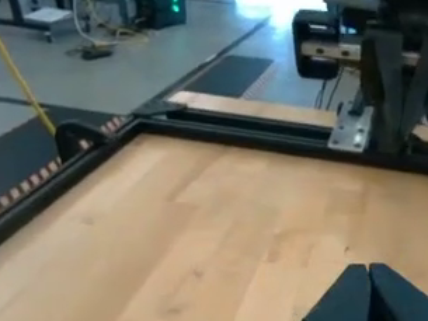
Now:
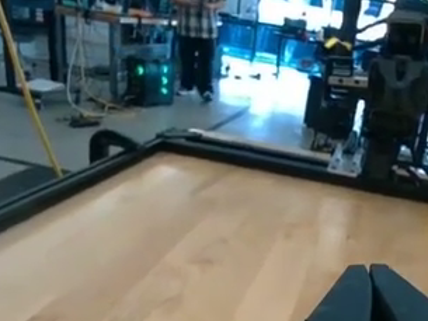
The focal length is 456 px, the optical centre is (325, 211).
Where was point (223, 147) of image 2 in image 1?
[210, 124]
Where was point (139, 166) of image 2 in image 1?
[115, 158]
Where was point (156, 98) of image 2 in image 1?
[168, 18]
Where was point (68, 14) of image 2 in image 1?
out of view
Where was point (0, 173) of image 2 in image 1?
[19, 118]
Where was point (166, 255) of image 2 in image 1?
[130, 304]
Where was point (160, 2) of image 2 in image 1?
out of view
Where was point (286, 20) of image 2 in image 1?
out of view
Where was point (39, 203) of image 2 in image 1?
out of view
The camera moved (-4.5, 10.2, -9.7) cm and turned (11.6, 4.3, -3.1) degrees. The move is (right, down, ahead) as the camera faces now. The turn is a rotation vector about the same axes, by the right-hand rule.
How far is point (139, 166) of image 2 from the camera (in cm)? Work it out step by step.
In image 1: (115, 158)
Lens distortion: small
Corrected for the turn = (115, 158) rotated by (-11.6, -4.3, 3.1) degrees = (74, 238)
Disparity in y = 238 - 166 = 72 px
Pixels from centre = 238 - 211 = 27 px
Depth = (focal length × move down - pixels from centre × move ahead) / disparity = (456 × 10.2 - 27 × (-9.7)) / 72 = (4651.2 - (-261.9)) / 72 = 4913.1 / 72 = 68.2 cm
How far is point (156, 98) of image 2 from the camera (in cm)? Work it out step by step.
In image 1: (168, 18)
Lens distortion: small
Corrected for the turn = (168, 18) rotated by (-11.6, -4.3, 3.1) degrees = (148, 107)
Disparity in y = 107 - 98 = 9 px, too small to triangulate
Estimated depth ≈ 445.7 cm
